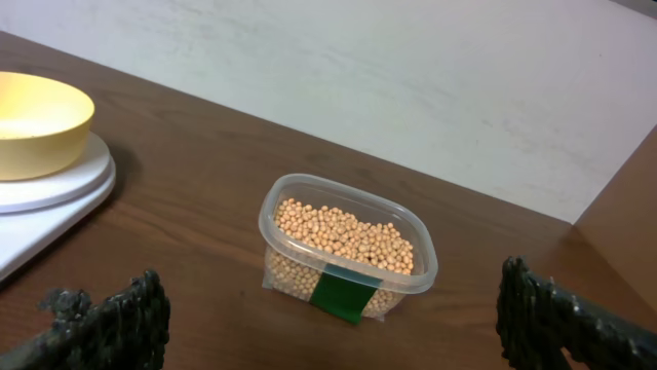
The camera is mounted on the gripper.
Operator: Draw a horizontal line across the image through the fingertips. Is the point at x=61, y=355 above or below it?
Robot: below
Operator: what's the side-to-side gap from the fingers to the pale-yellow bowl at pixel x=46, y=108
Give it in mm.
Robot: left: 266 millimeters
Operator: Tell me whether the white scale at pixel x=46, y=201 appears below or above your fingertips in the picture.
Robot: above
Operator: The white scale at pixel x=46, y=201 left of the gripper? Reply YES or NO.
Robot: YES
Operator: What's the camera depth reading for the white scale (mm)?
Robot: about 262 millimeters
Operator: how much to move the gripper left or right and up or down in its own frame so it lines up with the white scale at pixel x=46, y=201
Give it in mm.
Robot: left: 222 millimeters, then down: 51 millimeters
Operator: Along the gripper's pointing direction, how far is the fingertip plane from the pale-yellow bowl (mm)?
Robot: about 240 millimeters
